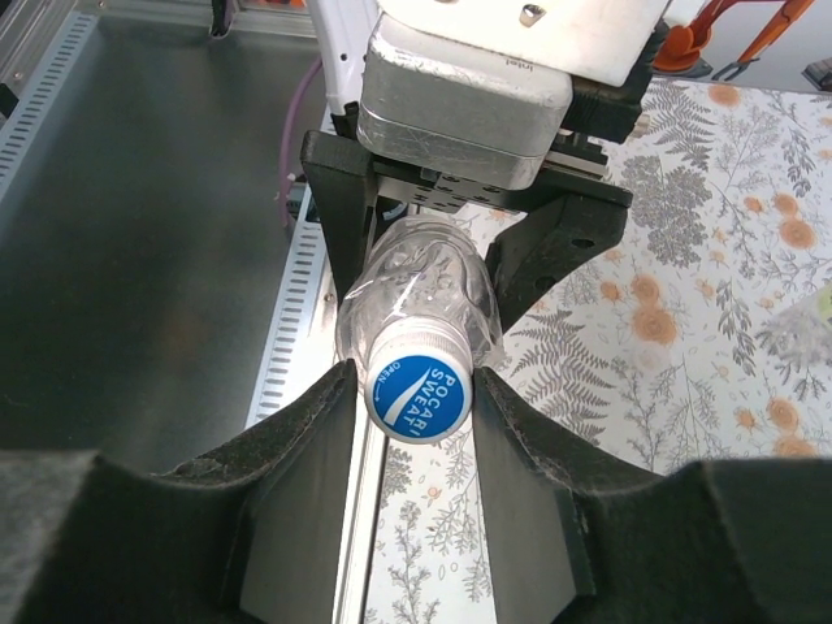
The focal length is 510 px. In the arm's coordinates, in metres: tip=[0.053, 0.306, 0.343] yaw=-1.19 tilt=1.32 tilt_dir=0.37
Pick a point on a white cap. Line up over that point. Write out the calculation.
White cap: at (417, 386)
Where the gripper would land: (412, 375)
Error right in the image ≈ 0.001 m
Error up in the image ≈ -0.008 m
Image right, in the arm's axes = (cos(yaw), sin(yaw)) = (cos(-1.19), sin(-1.19)) = (0.372, -0.928)
Image up, in the arm's axes = (-sin(yaw), cos(yaw)) = (0.928, 0.372)
Move = error right × image right + error up × image up = 0.001 × (0.372, -0.928) + (-0.008) × (0.928, 0.372) = (-0.007, -0.004) m
Target = tip + move = (0.053, 0.306) + (-0.007, -0.004) = (0.046, 0.302) m
Distance to move = √((-0.007)² + (-0.004)²) = 0.008 m
Already lined up (within 0.02 m)? 0.008 < 0.02, so yes
